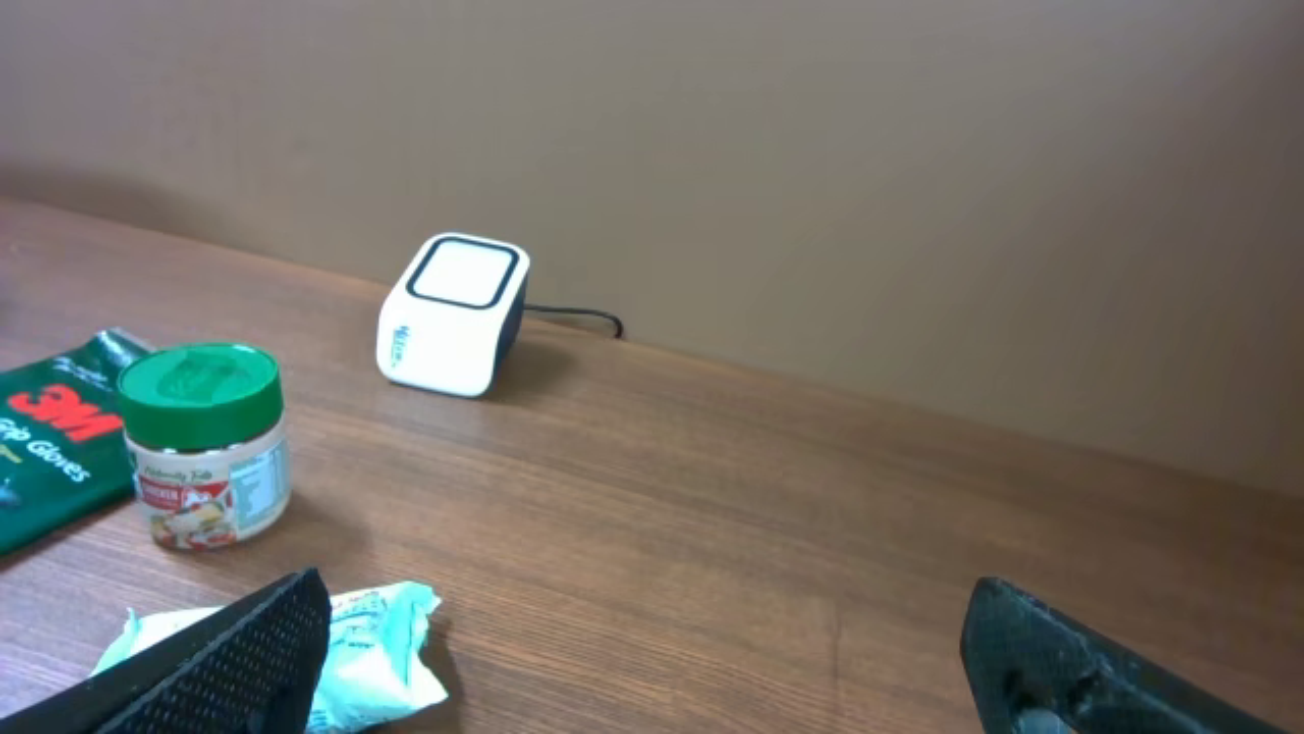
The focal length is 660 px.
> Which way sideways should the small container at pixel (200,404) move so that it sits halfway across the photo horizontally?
Right
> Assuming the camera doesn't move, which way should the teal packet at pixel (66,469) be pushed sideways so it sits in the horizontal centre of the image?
Right
